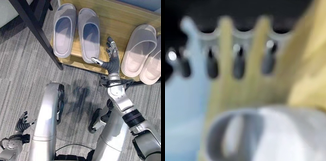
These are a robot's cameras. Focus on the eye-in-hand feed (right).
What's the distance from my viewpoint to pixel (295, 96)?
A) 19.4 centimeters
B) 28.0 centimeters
A
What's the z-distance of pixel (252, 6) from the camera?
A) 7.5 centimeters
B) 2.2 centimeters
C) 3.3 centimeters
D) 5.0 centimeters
A
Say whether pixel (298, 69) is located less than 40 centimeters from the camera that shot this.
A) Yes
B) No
A
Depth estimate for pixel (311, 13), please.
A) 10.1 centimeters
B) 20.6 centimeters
B
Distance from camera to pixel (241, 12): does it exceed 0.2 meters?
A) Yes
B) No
B
